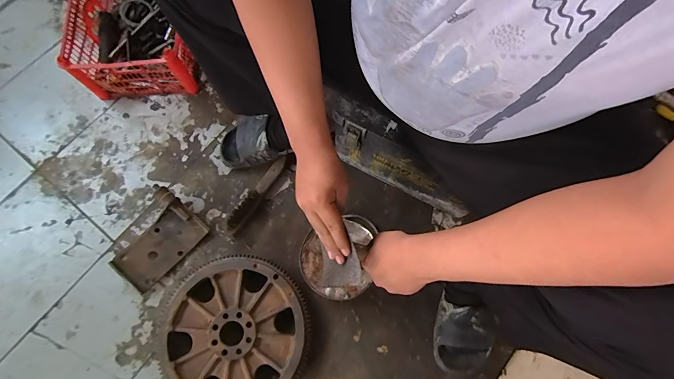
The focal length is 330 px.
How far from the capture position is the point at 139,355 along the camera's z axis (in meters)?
0.695

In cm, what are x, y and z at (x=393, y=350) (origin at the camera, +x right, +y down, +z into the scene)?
(12.1, 34.8, 70.6)

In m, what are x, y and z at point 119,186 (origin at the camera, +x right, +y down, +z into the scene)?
(-0.532, -0.006, 0.810)

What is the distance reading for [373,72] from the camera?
16.01 inches

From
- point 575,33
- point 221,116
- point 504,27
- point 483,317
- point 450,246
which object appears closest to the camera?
point 575,33

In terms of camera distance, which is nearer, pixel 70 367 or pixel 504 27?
pixel 504 27

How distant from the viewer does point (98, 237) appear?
2.513 feet

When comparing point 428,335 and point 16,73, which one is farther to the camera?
point 16,73

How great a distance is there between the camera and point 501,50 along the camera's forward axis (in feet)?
0.770

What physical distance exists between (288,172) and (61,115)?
0.613m

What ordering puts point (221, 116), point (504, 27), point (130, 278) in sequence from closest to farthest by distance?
point (504, 27) < point (130, 278) < point (221, 116)

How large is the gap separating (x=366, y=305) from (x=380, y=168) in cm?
31.4

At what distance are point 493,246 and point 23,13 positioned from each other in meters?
1.315

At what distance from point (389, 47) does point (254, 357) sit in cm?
62.9

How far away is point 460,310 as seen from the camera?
655 millimetres

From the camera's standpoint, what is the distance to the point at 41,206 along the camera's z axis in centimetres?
78.2

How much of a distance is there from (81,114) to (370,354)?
0.931m

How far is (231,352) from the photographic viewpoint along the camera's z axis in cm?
66.6

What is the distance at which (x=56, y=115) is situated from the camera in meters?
0.864

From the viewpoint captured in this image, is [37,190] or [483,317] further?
[37,190]

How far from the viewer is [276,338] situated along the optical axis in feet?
2.220

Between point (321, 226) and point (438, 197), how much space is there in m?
0.375

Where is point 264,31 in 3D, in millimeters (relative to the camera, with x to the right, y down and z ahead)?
(-85, -187, 389)
